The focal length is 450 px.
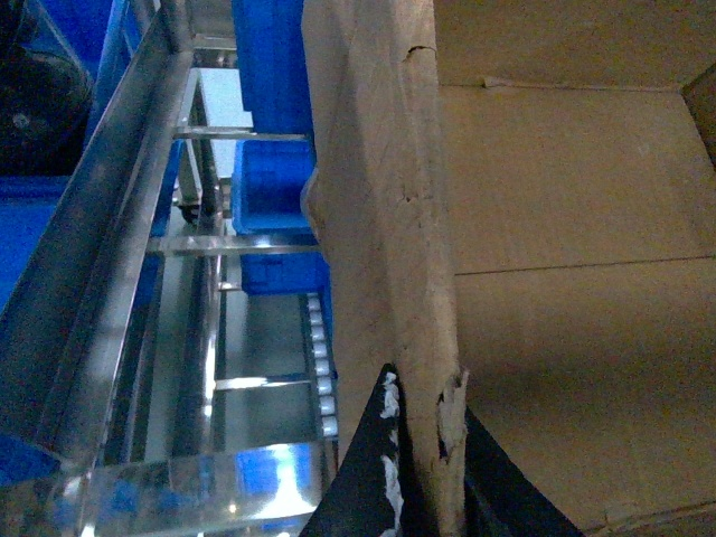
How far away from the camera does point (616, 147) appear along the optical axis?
1.133 ft

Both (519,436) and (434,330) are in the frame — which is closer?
(434,330)

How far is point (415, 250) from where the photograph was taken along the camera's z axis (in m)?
0.079

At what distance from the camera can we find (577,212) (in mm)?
320

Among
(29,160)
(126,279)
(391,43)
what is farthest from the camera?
(29,160)

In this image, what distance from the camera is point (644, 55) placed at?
1.093 ft

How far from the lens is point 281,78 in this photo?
1.698ft

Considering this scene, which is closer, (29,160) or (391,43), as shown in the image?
(391,43)

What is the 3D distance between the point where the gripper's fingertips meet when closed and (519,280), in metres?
0.215

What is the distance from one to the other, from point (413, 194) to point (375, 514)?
52 millimetres

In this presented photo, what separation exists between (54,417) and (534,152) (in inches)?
14.72

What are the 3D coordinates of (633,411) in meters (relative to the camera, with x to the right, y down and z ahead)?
(0.162, 0.083, 0.279)

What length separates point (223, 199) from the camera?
1177 mm

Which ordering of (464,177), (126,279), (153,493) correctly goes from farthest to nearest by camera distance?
(126,279) → (464,177) → (153,493)

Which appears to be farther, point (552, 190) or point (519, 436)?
point (552, 190)

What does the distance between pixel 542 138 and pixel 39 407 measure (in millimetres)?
388

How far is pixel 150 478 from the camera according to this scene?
0.265 meters

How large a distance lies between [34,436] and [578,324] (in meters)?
0.351

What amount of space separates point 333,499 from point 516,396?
230mm

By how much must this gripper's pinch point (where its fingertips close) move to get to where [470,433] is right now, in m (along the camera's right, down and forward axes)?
(0.007, 0.003, -0.027)

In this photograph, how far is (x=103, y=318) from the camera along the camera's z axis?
35.3cm

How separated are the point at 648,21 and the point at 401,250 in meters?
0.327

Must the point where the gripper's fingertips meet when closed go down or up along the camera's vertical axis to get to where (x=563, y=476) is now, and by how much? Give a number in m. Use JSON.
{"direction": "down", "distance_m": 0.091}

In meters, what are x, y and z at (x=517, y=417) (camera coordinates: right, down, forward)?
(0.086, 0.082, 0.266)

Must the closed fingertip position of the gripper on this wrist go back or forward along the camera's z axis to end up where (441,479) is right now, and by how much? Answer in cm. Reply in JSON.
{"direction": "back", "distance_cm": 2.8}

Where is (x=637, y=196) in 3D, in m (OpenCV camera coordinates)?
(0.197, -0.061, 0.334)

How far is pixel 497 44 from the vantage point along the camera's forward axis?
0.998 feet
